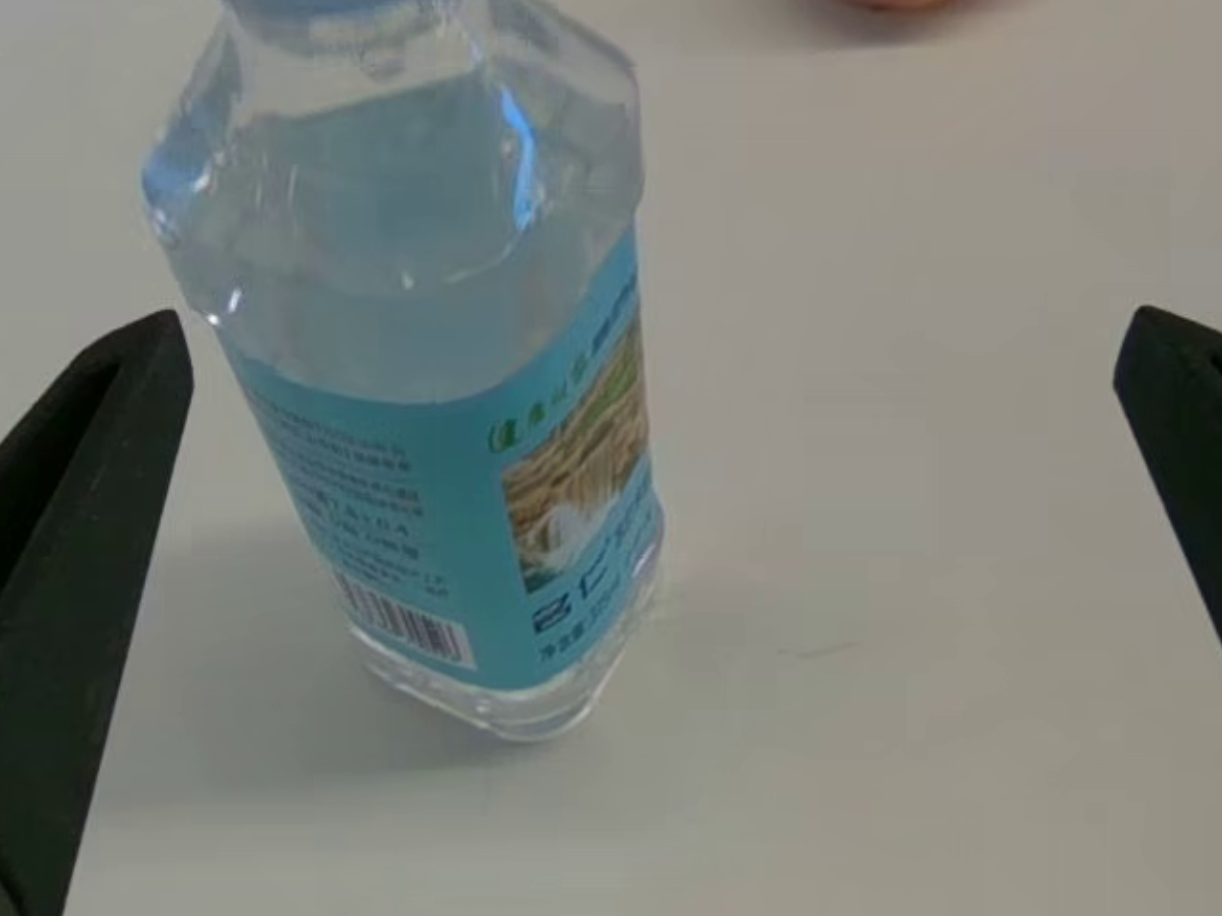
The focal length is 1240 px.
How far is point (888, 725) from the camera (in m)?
0.238
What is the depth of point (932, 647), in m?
0.247
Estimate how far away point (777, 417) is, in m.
0.288
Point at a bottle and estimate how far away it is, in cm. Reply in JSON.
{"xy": [392, 174], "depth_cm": 14.6}
